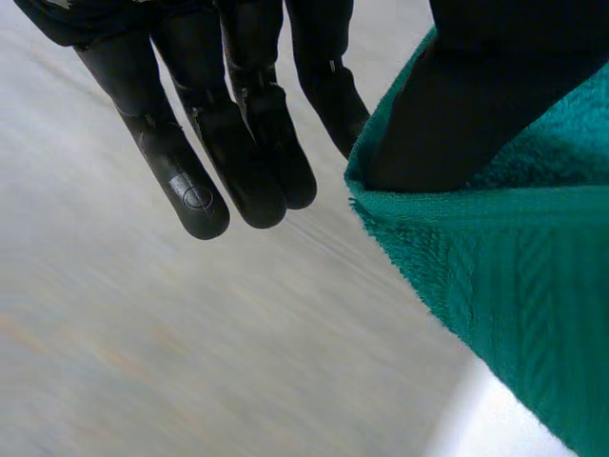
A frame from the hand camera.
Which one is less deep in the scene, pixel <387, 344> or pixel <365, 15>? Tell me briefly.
Comparing pixel <387, 344> and pixel <365, 15>, the smaller distance from the camera belongs to pixel <387, 344>.
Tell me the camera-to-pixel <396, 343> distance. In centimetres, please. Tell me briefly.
Seen from the camera, pixel <396, 343> lies at a depth of 55.4 cm.
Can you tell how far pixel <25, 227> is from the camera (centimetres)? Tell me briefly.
Measured from the camera, pixel <25, 227> is 54.0 cm away.
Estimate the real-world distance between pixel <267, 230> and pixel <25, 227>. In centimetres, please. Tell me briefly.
A straight line from pixel <267, 230> to pixel <25, 227> would be 35.3 cm long.
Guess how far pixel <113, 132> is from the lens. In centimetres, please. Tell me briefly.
Relative to the camera, pixel <113, 132> sits at a depth of 58.2 cm.
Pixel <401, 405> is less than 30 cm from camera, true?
no
